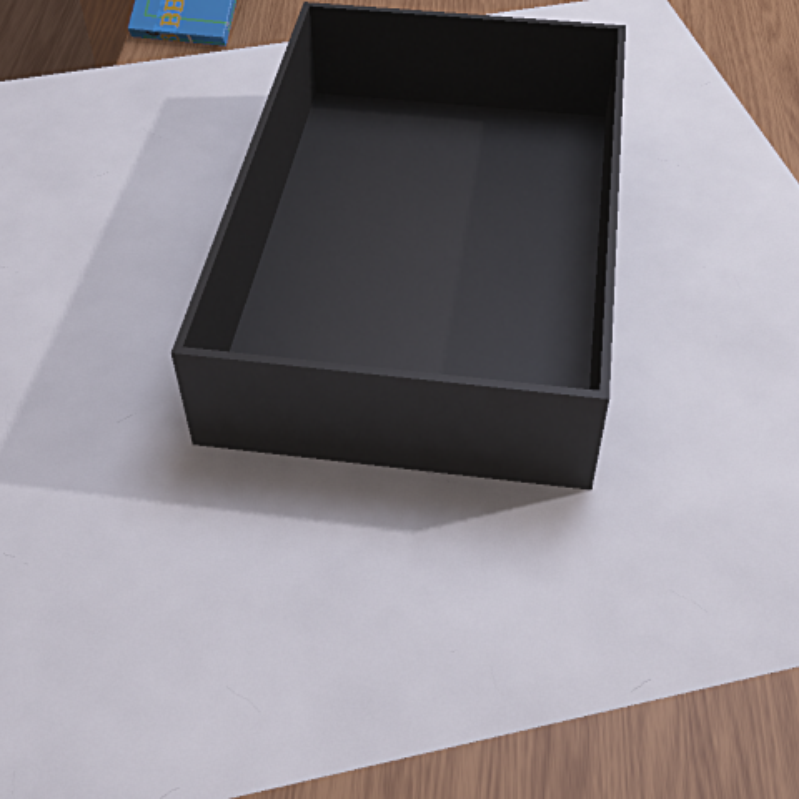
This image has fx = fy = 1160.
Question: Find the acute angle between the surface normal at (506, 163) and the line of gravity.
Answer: 0°.

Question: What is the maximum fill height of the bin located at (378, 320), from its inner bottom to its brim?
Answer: 0.054 meters.

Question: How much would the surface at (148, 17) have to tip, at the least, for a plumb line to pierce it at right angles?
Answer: 24°.

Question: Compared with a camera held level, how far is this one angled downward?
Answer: 50°.

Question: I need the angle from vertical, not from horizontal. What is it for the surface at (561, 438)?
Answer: 0°.

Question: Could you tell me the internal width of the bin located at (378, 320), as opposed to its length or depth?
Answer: 0.163 meters.

